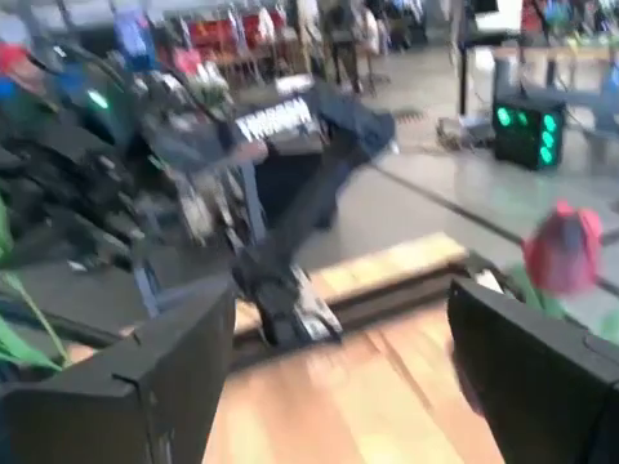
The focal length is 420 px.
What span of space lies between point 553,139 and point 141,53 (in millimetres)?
3050

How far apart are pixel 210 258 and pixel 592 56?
8.947 ft

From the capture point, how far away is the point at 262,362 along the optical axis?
2.043 feet

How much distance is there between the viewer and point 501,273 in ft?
2.324

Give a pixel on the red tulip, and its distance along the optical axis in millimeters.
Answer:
[564,245], 220 millimeters

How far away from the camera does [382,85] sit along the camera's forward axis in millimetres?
5695

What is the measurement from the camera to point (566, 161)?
3.237 m

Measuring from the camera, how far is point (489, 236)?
244.5 centimetres

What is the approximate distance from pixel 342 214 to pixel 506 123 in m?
1.565

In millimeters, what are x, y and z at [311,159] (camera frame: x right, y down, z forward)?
(10, -445, 2579)

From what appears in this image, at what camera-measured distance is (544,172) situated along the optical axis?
10.298ft

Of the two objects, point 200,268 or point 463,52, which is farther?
point 463,52

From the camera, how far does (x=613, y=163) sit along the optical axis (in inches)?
121.29

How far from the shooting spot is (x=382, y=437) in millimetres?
492

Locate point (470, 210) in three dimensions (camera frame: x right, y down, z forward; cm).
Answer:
(103.8, -13.8, 275.9)

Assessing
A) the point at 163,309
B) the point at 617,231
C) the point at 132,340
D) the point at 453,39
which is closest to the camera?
the point at 132,340

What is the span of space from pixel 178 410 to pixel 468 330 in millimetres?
65

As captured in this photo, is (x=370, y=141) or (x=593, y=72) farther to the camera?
(x=593, y=72)
